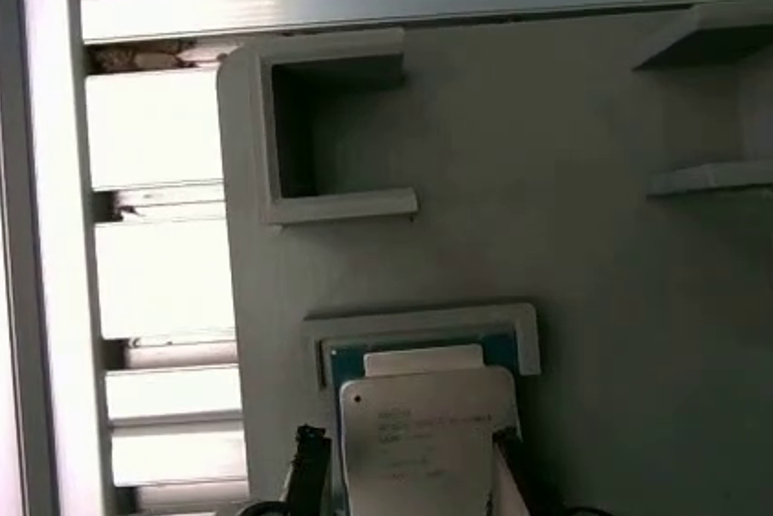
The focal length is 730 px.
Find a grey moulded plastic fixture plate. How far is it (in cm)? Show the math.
Position in the image: (302, 74)
Edges: (309, 34), (325, 221)
Apparent size = sqrt((325 - 309)^2 + (221 - 34)^2) = 188 px
Actual size: about 3.9 cm
Distance = focal length * actual size / apparent size = 730 * 3.9 / 188 = 15.1 cm
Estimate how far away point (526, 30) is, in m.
0.19
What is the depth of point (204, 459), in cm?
19.6
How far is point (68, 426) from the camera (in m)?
0.20
